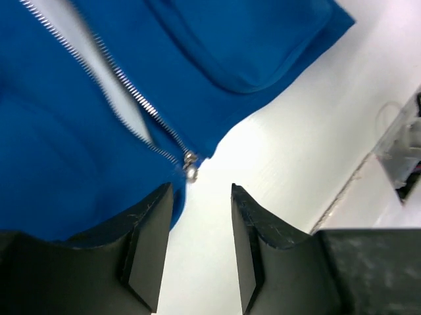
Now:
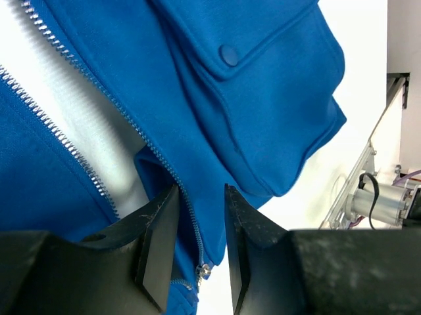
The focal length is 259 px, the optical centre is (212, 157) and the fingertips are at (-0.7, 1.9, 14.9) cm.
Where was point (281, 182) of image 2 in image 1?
[257, 75]
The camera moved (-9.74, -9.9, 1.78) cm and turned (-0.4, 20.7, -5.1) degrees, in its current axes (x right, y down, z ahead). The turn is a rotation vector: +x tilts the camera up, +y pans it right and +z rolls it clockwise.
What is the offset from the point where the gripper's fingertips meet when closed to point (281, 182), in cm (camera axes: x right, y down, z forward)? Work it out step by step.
In image 1: (257, 75)
Lens distortion: small
With the camera's turn undone = (257, 75) rotated by (0.4, -20.7, 5.1) degrees = (170, 73)
Parallax in x = 170 − 281 = -111 px
Pixels from centre = 170 − 212 = -42 px
Depth = (focal length × move right − pixels from centre × move ahead) ÷ parallax = (259 × (-9.74) − (-42) × 1.78) ÷ (-111) = (-2522.66 − (-74.76)) ÷ (-111) = -2447.9 ÷ (-111) = 22.1 cm
Right of the camera = (x − centre x) × depth ÷ focal length = (281 − 212) × 22.1 ÷ 259 = 5.9 cm
Down from the camera = (y − centre y) × depth ÷ focal length = (182 − 157) × 22.1 ÷ 259 = 2.1 cm
Offset = (right, down, depth) − fingertips = (5.9, 2.1, 22.1) − (-0.7, 1.9, 14.9) = (6.6, 0.2, 7.2) cm
Between the fingers? no
